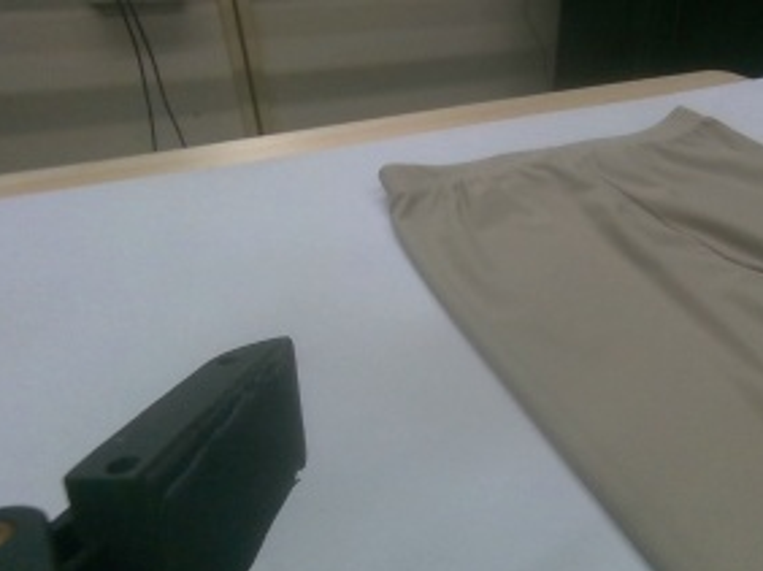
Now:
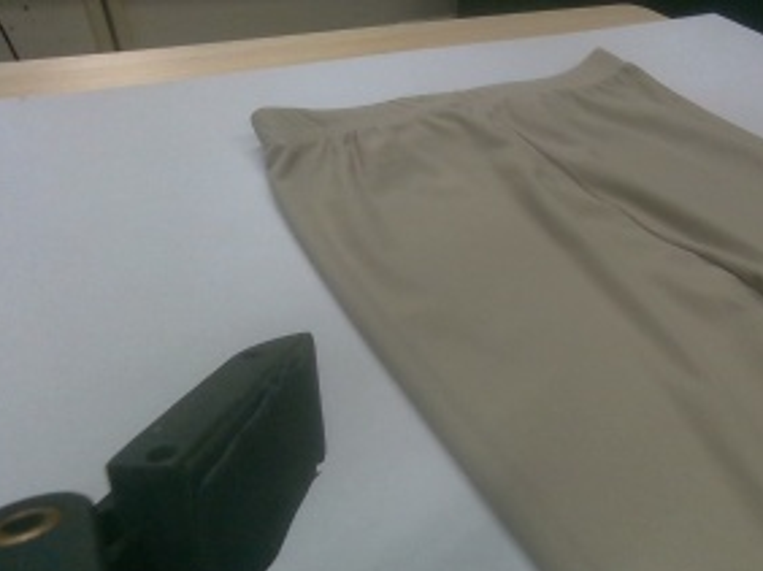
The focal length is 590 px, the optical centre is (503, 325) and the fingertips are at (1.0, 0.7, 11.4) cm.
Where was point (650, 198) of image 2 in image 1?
[726, 229]
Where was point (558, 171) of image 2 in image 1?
[639, 208]
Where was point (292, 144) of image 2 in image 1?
[411, 191]
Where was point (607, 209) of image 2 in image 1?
[684, 239]
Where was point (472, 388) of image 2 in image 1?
[560, 382]
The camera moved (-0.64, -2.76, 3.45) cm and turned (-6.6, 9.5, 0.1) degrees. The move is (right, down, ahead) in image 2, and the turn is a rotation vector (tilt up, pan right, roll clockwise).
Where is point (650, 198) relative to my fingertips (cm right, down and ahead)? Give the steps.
Same point in image 1: (726, 229)
Lens distortion: small
Without the rotation = (726, 229) rotated by (6.6, -9.5, -0.1) degrees = (624, 163)
Shift in y = 163 - 198 = -35 px
Pixels from centre = 163 - 325 = -162 px
Depth = (focal length * move down - pixels from centre * move ahead) / shift = (590 * (-2.76) - (-162) * 3.45) / (-35) = (-1628.4 - (-558.9)) / (-35) = -1069.5 / (-35) = 30.6 cm
Right of the camera = (x - centre x) * depth / focal length = (650 - 503) * 30.6 / 590 = 7.6 cm
Down from the camera = (y - centre y) * depth / focal length = (198 - 325) * 30.6 / 590 = -6.6 cm
Offset = (right, down, depth) - fingertips = (7.6, -6.6, 30.6) - (1.0, 0.7, 11.4) = (6.6, -7.3, 19.2) cm
Between the fingers? no
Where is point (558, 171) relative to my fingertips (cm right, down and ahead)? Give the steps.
Same point in image 1: (639, 208)
Lens distortion: small
Without the rotation = (639, 208) rotated by (6.6, -9.5, -0.1) degrees = (541, 139)
Shift in y = 139 - 171 = -32 px
Pixels from centre = 139 - 325 = -186 px
Depth = (focal length * move down - pixels from centre * move ahead) / shift = (590 * (-2.76) - (-186) * 3.45) / (-32) = (-1628.4 - (-641.7)) / (-32) = -986.7 / (-32) = 30.8 cm
Right of the camera = (x - centre x) * depth / focal length = (558 - 503) * 30.8 / 590 = 2.9 cm
Down from the camera = (y - centre y) * depth / focal length = (171 - 325) * 30.8 / 590 = -8.0 cm
Offset = (right, down, depth) - fingertips = (2.9, -8.0, 30.8) - (1.0, 0.7, 11.4) = (1.9, -8.7, 19.4) cm
Between the fingers? no
